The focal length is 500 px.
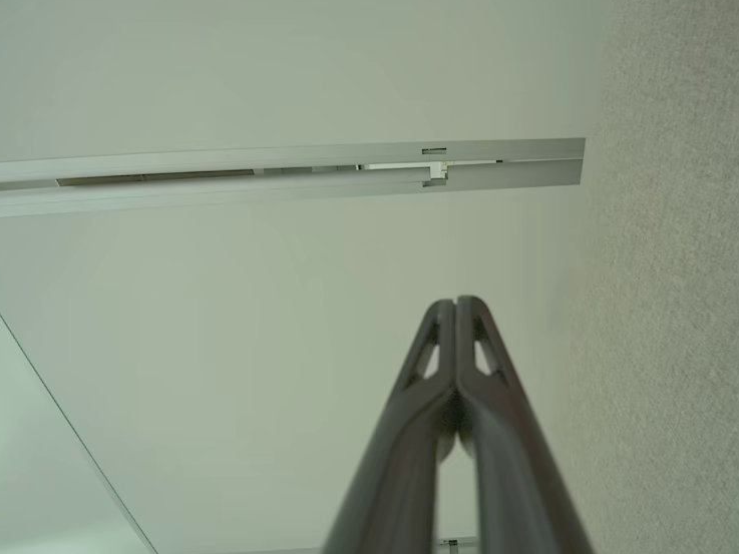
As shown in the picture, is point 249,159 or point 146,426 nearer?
point 249,159

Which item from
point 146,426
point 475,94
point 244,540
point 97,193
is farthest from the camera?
point 244,540

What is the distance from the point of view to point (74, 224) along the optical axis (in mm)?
845

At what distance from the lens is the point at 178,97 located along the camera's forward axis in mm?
705

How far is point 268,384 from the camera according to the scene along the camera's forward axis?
1.008m

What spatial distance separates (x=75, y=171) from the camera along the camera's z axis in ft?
2.573

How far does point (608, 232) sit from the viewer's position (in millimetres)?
323

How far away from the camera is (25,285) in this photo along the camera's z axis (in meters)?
0.922

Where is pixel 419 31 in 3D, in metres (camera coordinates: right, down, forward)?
(0.064, -0.311, 0.619)

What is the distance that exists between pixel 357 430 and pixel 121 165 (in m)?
0.655

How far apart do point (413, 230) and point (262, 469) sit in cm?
70.6

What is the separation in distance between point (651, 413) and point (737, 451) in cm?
7.6

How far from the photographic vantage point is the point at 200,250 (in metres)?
0.848

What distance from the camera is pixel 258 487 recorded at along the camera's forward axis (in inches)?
47.62

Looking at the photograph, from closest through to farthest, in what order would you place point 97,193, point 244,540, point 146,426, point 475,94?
point 475,94, point 97,193, point 146,426, point 244,540

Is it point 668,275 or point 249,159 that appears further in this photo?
point 249,159

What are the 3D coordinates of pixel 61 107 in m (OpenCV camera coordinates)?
(-0.418, -0.233, 0.730)

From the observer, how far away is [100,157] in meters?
0.766

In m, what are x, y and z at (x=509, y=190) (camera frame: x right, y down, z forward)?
(0.215, -0.132, 0.733)

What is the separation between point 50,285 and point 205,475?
545 mm

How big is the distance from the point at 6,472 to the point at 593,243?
1442 millimetres

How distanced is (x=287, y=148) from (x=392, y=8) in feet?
0.786

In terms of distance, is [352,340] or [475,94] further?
[352,340]
